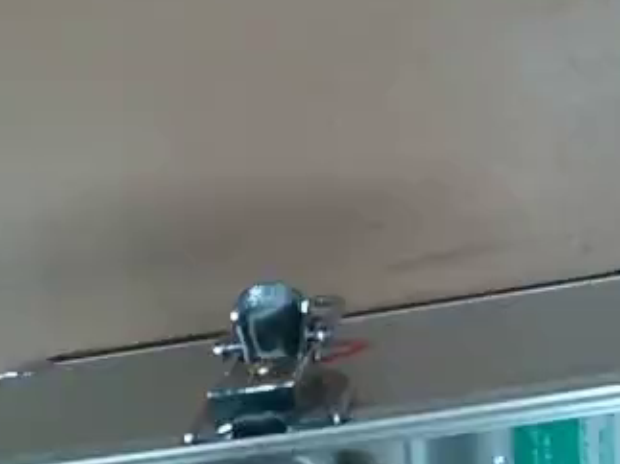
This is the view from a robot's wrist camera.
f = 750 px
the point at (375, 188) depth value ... 25.0 cm
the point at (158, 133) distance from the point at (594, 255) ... 15.2 cm
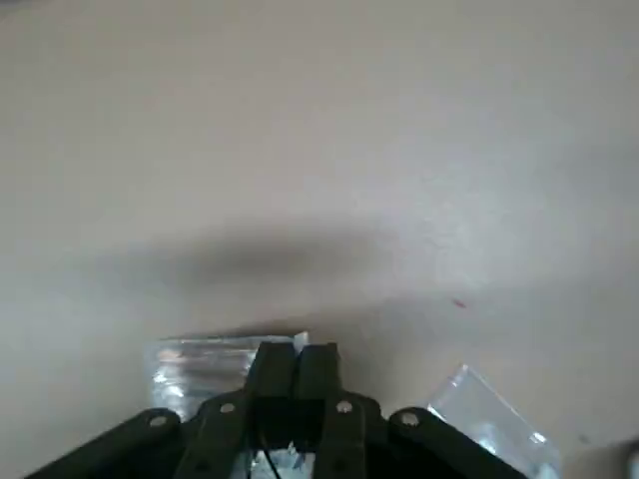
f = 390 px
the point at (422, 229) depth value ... 22.4 cm
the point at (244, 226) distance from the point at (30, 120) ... 15.1 cm
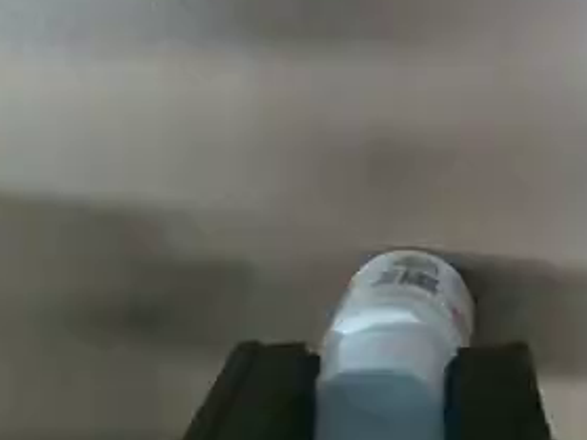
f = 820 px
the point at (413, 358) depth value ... 14.2 cm
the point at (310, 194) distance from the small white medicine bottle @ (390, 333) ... 6.3 cm
